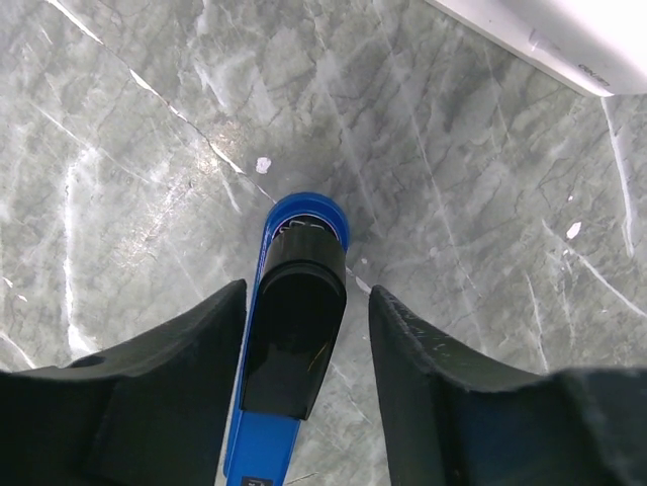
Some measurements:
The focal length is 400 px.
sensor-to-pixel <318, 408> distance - 7.9 inches.
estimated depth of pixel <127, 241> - 6.7 inches.
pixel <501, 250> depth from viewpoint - 7.1 inches.
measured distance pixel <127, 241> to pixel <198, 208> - 1.4 inches.
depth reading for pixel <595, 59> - 5.0 inches.
